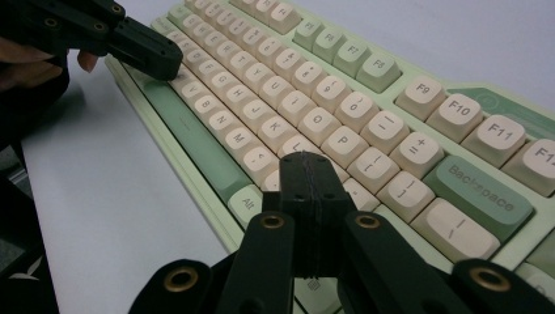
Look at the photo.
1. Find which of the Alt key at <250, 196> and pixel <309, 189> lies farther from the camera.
The Alt key at <250, 196>
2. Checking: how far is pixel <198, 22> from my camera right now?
About 229 millimeters
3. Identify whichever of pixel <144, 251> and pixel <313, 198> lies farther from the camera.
Pixel <144, 251>
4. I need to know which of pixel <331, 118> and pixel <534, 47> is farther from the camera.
Pixel <534, 47>
